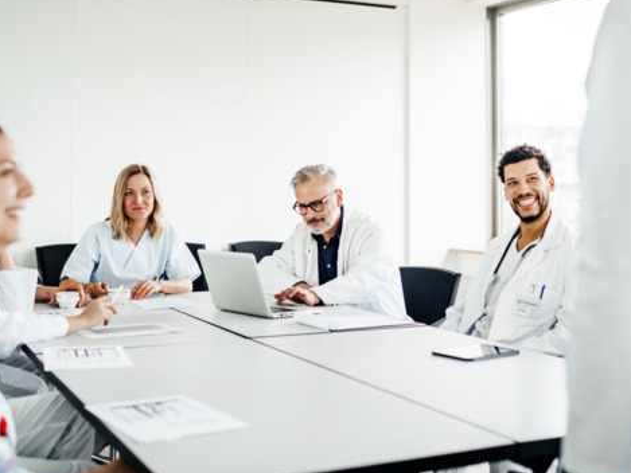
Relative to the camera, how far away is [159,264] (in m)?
4.36

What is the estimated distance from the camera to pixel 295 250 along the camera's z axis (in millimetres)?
4202

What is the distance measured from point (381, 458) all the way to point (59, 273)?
155 inches

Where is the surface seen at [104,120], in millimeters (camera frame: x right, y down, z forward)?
(-1453, -801, 5199)

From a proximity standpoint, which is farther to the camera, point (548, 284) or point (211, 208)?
point (211, 208)

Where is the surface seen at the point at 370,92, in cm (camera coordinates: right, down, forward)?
(43, -113, 596)

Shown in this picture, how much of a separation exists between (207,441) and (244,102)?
440 centimetres

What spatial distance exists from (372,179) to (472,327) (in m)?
2.79

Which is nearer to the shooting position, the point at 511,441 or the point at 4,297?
the point at 511,441

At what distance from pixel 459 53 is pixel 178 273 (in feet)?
10.3

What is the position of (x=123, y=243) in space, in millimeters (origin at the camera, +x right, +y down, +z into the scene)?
(-1084, 42, 4259)

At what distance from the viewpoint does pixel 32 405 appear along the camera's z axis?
226 centimetres

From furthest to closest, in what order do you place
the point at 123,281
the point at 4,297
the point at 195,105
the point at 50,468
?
the point at 195,105 → the point at 123,281 → the point at 4,297 → the point at 50,468

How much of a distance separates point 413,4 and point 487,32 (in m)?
0.69

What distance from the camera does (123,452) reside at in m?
1.40

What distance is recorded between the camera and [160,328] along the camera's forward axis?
282 centimetres

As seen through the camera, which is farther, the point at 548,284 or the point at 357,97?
the point at 357,97

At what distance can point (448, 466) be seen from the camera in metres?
1.39

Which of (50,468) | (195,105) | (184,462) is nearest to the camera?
(184,462)

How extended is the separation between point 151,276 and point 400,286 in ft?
4.62

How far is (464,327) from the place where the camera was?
332 cm

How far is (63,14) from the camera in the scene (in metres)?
5.06

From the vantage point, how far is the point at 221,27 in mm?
5488
